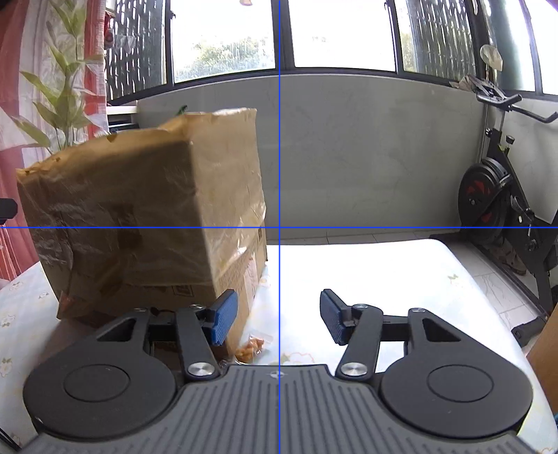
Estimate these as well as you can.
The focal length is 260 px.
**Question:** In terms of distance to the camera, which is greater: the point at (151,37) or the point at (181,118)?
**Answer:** the point at (151,37)

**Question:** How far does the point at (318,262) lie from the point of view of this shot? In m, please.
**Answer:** about 0.41 meters

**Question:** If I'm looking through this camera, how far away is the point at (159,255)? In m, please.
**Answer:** about 0.19 meters

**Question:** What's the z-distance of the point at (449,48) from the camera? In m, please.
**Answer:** about 1.22 meters

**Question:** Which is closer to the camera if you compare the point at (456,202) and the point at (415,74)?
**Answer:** the point at (415,74)

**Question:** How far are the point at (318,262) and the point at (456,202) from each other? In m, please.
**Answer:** about 1.62 meters

